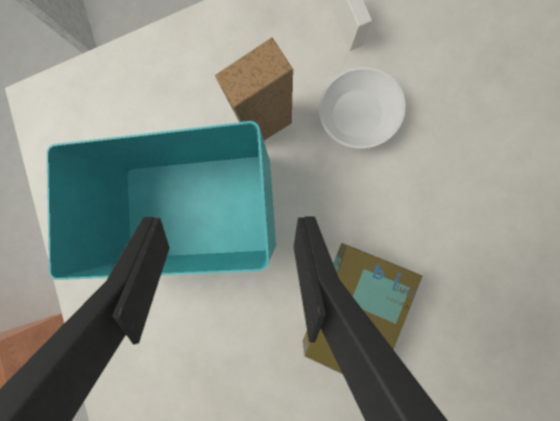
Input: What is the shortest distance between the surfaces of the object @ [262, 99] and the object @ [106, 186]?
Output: 1 centimeter
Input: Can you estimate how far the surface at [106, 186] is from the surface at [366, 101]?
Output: 29 centimeters
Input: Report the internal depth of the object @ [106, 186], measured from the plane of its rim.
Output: 10 centimeters
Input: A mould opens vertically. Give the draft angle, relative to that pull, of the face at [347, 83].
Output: 42 degrees
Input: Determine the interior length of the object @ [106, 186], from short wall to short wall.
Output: 17 centimeters
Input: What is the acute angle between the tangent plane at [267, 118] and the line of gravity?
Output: 0 degrees
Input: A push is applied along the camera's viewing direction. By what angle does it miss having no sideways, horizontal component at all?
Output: 2 degrees
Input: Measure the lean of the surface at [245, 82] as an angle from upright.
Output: 90 degrees
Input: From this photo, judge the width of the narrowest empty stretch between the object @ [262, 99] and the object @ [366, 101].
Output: 3 centimeters
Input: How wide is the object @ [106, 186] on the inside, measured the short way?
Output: 11 centimeters
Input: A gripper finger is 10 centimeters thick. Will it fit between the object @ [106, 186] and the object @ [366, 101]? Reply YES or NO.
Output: NO
